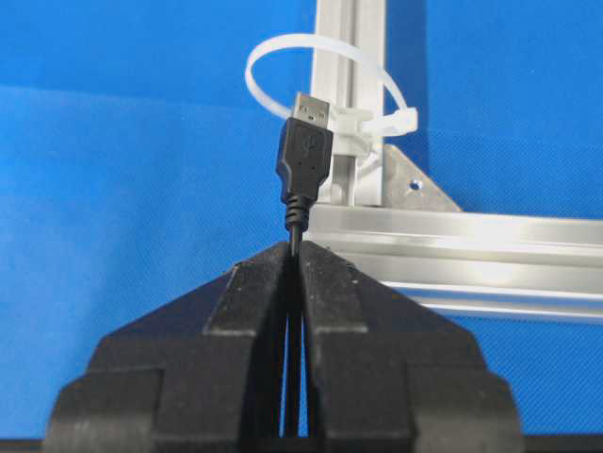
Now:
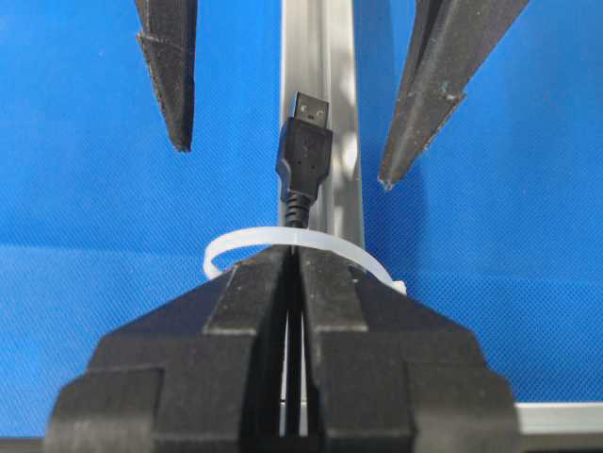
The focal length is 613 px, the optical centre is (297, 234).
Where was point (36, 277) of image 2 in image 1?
[102, 121]
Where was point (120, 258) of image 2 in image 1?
[173, 109]
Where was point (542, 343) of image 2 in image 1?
[535, 193]
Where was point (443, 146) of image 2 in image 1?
[460, 34]
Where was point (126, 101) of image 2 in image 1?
out of view
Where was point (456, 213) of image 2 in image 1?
[468, 88]
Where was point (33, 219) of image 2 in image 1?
[101, 76]
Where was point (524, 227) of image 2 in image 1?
[528, 102]
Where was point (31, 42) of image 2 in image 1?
out of view
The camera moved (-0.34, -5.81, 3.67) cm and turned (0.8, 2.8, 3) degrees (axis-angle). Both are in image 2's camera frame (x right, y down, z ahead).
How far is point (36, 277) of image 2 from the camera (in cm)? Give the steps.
Match in image 1: (102, 121)
Lens distortion: small
Corrected for the turn = (102, 121) rotated by (-0.8, -2.8, -3) degrees = (63, 139)
Shift in y = 139 − 277 = -138 px
Pixels from centre = 139 − 234 = -95 px
Depth = (focal length × move down − pixels from centre × move ahead) / shift = (613 × (-5.81) − (-95) × 3.67) / (-138) = (-3561.53 − (-348.65)) / (-138) = -3212.88 / (-138) = 23.3 cm
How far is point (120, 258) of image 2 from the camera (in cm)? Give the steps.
Match in image 1: (173, 109)
Lens distortion: small
Corrected for the turn = (173, 109) rotated by (-0.8, -2.8, -3) degrees = (136, 124)
Shift in y = 124 − 258 = -134 px
Pixels from centre = 124 − 234 = -110 px
Depth = (focal length × move down − pixels from centre × move ahead) / shift = (613 × (-5.81) − (-110) × 3.67) / (-134) = (-3561.53 − (-403.7)) / (-134) = -3157.83 / (-134) = 23.6 cm
